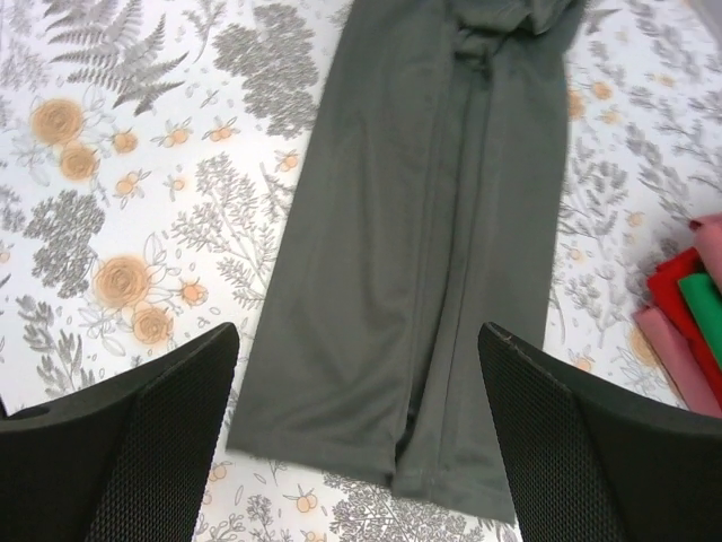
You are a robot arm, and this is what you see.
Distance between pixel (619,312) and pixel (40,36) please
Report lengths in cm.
54.2 cm
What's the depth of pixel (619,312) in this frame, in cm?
37.2 cm
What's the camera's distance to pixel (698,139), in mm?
410 mm
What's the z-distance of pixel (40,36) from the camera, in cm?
36.9 cm
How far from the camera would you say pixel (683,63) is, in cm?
42.4 cm
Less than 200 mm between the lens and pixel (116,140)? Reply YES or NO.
NO
